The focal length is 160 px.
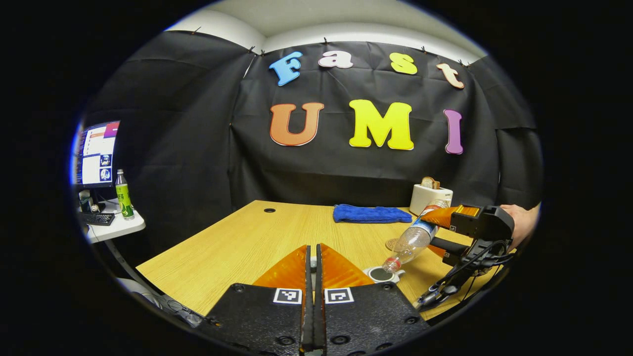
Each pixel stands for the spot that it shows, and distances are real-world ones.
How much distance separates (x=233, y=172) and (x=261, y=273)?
2.472ft

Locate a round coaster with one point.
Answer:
(392, 244)

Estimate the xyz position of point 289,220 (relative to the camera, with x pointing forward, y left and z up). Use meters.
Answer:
(0.568, 0.094, -0.163)

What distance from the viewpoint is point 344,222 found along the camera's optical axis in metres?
0.574

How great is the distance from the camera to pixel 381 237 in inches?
17.49

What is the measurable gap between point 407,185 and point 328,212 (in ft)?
1.399

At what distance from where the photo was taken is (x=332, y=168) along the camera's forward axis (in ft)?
2.510

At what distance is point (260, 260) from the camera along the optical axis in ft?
0.984

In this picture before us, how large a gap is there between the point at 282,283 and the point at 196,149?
0.847 metres

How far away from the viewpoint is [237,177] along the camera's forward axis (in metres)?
0.864

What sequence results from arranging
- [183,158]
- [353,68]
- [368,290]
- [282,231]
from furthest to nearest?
[353,68], [183,158], [282,231], [368,290]

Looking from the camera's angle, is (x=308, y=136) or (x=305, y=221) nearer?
(x=305, y=221)

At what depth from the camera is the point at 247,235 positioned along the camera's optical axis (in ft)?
1.345

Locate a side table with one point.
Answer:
[116, 227]

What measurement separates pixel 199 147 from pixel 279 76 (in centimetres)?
70.8

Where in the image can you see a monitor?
(96,153)

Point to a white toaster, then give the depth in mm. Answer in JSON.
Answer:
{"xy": [429, 195], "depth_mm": 518}

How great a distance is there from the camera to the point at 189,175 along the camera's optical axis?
1.995 ft

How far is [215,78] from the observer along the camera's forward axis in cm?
60.8

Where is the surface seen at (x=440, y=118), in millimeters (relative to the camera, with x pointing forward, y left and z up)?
(602, -710, 401)

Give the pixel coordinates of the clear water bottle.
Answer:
(413, 240)

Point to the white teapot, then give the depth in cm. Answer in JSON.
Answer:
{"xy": [381, 274], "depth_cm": 20.0}
